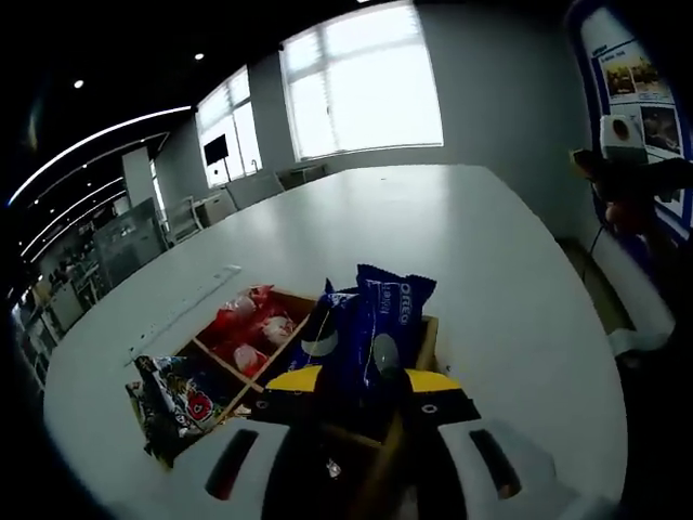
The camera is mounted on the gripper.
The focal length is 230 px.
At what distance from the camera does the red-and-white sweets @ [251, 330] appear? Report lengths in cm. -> 18.2 cm
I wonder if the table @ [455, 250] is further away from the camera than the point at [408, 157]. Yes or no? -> No
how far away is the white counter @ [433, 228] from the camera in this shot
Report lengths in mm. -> 439 mm
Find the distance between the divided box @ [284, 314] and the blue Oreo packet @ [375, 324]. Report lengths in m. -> 0.113 m
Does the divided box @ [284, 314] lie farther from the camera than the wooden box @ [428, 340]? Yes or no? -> Yes
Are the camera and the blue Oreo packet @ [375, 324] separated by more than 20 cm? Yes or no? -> No
